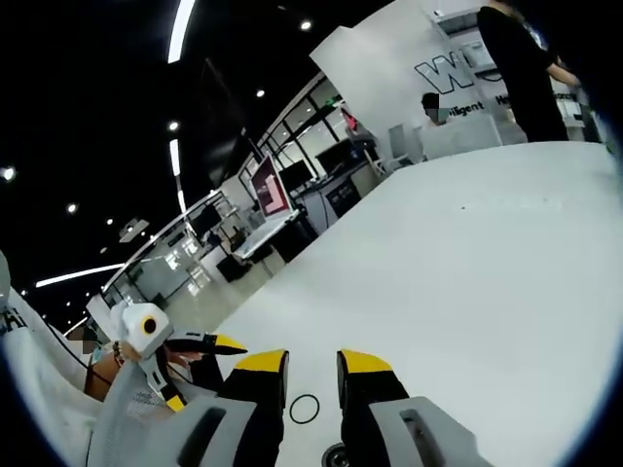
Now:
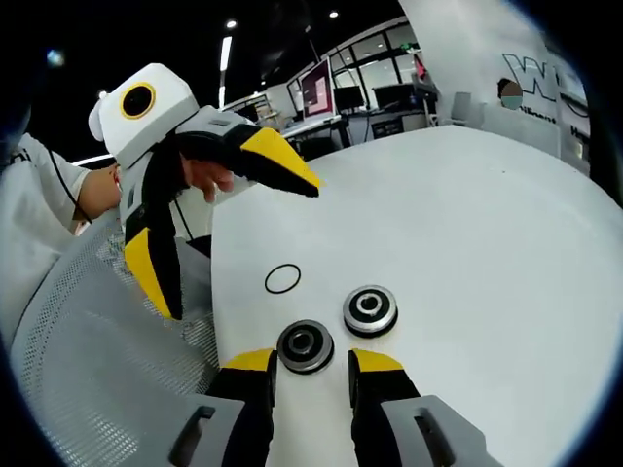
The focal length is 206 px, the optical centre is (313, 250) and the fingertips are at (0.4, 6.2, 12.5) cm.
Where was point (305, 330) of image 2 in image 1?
[340, 451]
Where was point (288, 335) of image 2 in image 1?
[328, 457]
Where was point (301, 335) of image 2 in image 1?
[338, 455]
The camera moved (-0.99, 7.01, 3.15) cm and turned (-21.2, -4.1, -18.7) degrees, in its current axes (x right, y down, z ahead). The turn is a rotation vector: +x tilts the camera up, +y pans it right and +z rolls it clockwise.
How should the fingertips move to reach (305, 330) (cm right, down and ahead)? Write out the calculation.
Match in image 1: (340, 451)
Lens distortion: too large to triangulate
Estimated depth ≈ 14.8 cm
Right of the camera ≈ -0.6 cm
Down from the camera ≈ 6.1 cm
Offset = (right, down, depth) − fingertips = (-0.6, 6.1, 14.8) − (0.4, 6.2, 12.5) = (-1.0, -0.1, 2.3) cm
Would closing now pinch that exact spot? no
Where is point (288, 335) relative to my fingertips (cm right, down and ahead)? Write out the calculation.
Match in image 1: (328, 457)
Lens distortion: too large to triangulate
Estimated depth ≈ 14.8 cm
Right of the camera ≈ -1.9 cm
Down from the camera ≈ 6.5 cm
Offset = (right, down, depth) − fingertips = (-1.9, 6.5, 14.8) − (0.4, 6.2, 12.5) = (-2.3, 0.3, 2.3) cm
Would closing now pinch that exact spot? no
